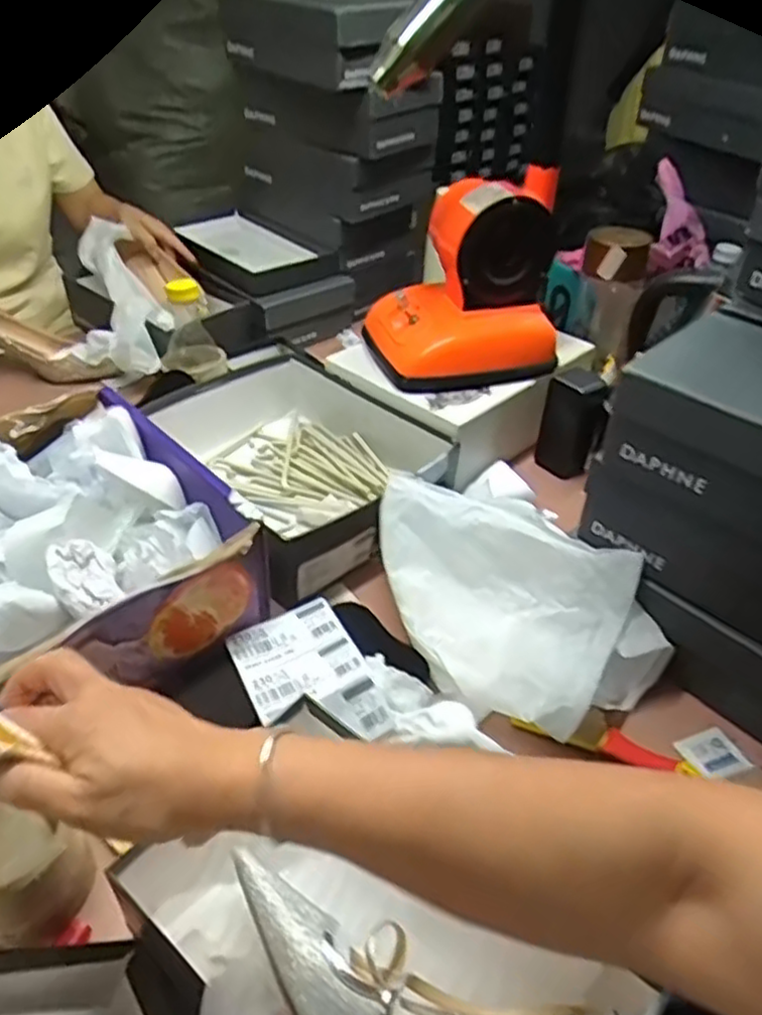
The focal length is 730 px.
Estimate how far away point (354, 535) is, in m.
0.833
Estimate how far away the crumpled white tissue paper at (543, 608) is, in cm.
68.5
